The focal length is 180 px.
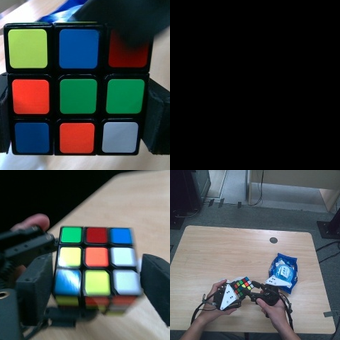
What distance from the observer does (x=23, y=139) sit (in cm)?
8.4

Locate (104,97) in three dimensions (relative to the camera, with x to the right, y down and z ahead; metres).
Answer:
(0.008, 0.006, 0.084)

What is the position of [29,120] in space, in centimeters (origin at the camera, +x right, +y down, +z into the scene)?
(-2.6, 1.7, 8.2)

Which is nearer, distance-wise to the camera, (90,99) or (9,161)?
(90,99)

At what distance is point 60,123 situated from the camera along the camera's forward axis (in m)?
0.084

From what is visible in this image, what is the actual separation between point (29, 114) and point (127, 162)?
4.52 inches

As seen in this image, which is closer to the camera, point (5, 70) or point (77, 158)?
point (77, 158)

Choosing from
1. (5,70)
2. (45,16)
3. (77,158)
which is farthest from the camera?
(45,16)

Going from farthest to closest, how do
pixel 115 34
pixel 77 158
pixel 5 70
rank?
pixel 5 70
pixel 77 158
pixel 115 34

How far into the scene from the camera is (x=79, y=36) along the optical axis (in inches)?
3.06

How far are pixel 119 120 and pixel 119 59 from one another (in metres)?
0.028

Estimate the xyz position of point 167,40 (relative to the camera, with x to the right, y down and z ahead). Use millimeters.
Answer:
(114, -64, 274)

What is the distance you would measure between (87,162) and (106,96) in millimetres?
107

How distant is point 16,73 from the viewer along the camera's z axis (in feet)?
0.256

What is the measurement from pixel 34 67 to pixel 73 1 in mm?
327

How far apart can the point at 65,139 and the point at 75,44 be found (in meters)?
0.045

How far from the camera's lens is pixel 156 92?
0.281 ft

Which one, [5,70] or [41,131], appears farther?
[5,70]

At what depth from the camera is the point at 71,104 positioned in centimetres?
8.3

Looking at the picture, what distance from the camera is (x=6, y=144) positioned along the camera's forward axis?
2.97 inches

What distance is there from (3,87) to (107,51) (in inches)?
2.00

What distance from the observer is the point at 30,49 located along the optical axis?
0.076 meters

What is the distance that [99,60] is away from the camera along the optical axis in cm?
8.1
